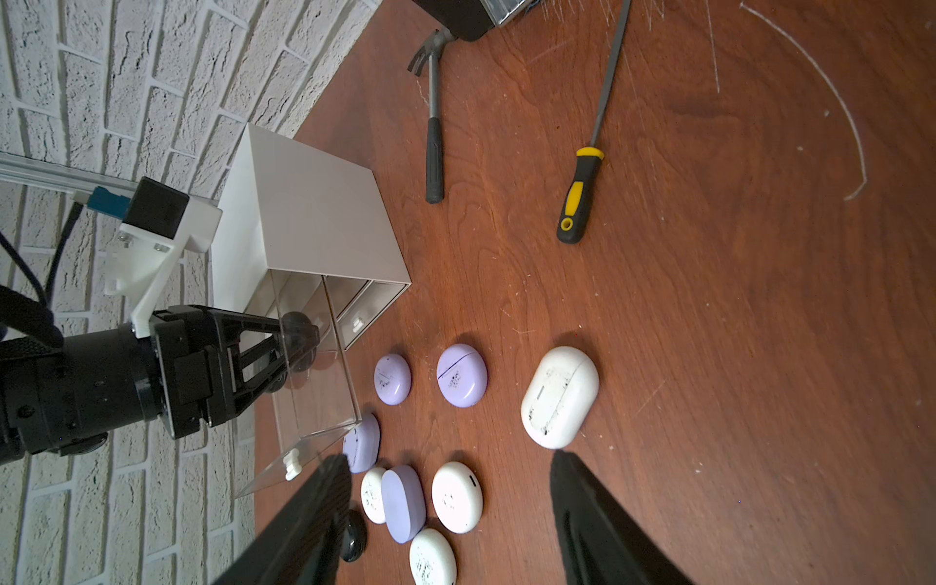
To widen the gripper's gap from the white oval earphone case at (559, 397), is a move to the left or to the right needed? left
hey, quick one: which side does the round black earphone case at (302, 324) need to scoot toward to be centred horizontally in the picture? right
